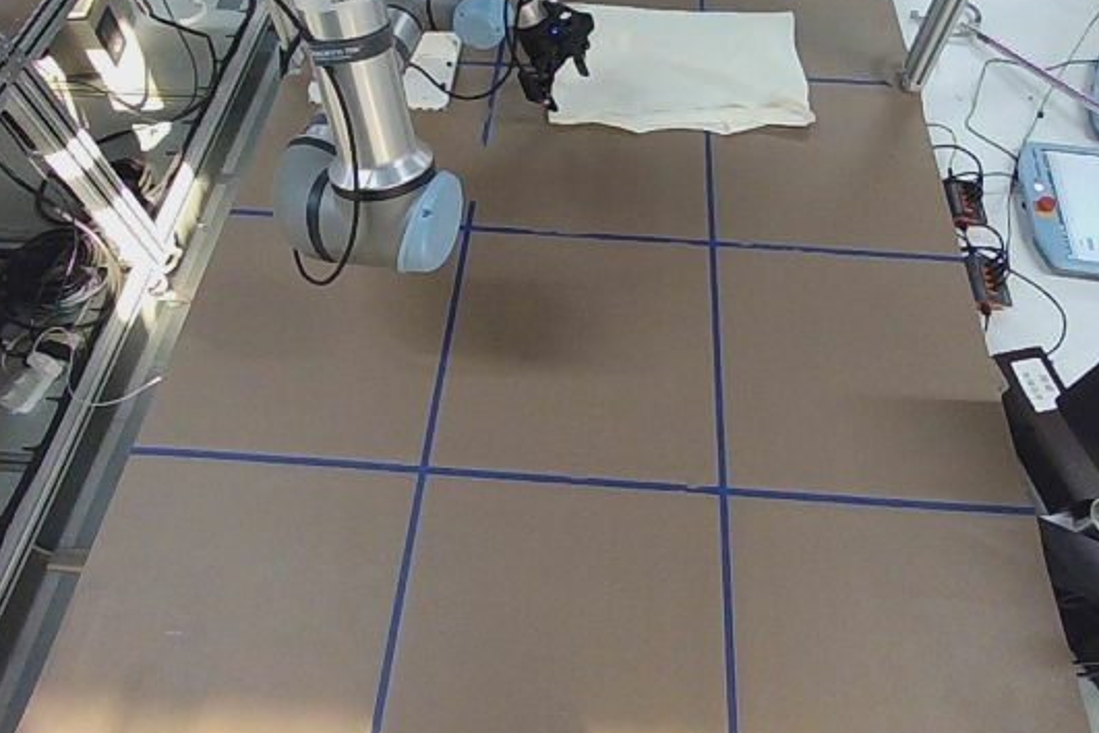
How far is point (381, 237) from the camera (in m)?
0.843
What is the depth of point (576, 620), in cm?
91.5
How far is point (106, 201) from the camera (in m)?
1.891
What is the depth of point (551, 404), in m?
1.072
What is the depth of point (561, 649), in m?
0.897
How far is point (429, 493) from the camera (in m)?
1.003
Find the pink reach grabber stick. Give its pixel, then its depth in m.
(971, 27), 1.685 m
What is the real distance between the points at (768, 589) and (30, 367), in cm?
180.8
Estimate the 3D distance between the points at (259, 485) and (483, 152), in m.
0.646
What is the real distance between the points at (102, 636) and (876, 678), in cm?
90.8
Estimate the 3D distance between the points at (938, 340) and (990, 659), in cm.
42.4
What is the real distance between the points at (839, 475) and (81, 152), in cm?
172.8
